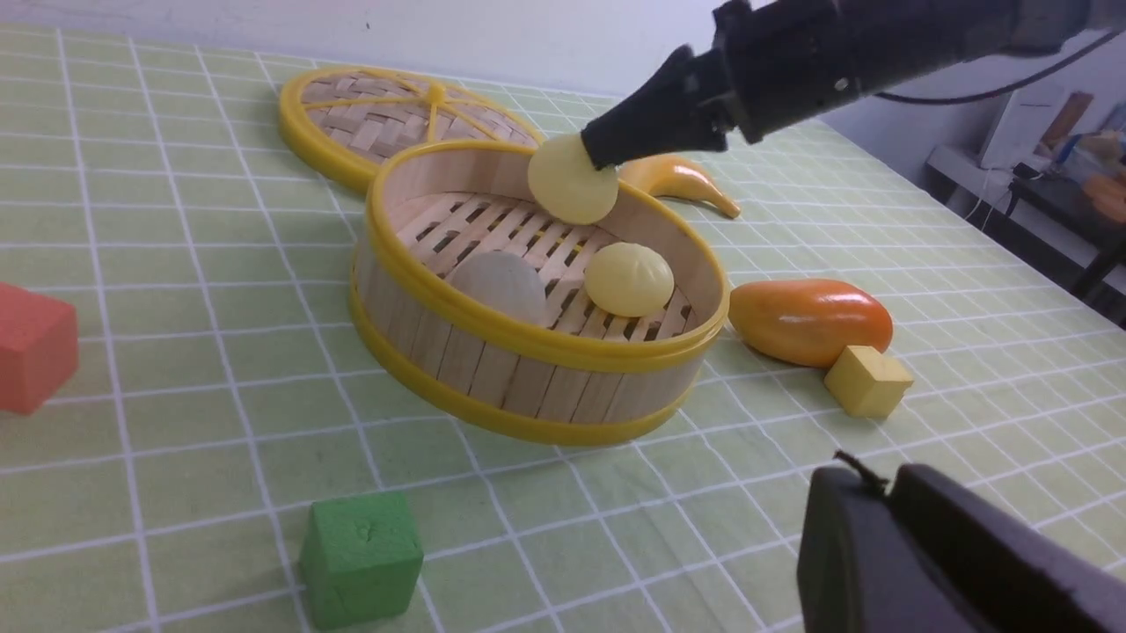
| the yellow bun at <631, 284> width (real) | 5 centimetres |
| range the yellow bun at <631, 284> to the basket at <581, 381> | 9 centimetres |
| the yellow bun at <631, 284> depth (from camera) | 46 centimetres |
